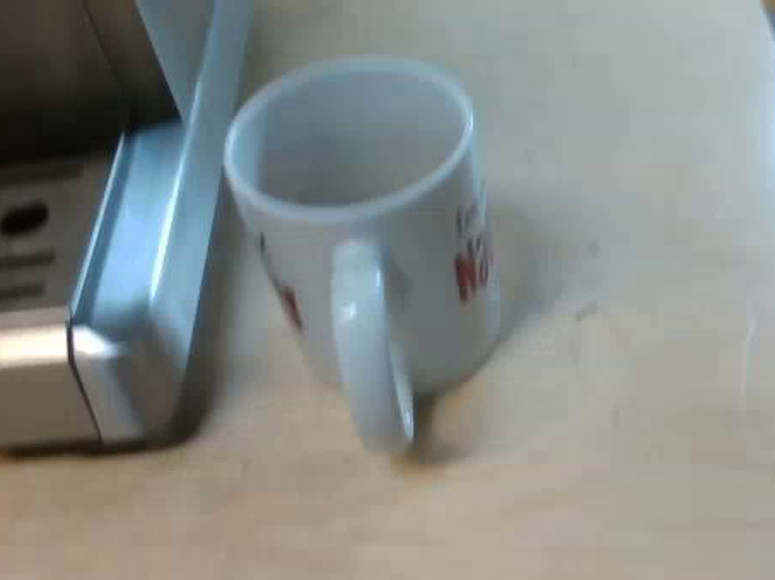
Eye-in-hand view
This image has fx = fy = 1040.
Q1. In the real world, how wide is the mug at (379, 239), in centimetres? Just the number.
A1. 7.9

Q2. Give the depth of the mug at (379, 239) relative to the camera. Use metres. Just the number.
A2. 0.321

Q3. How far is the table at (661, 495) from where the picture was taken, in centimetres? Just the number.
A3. 35.0

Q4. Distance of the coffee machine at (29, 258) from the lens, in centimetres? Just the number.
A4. 37.2

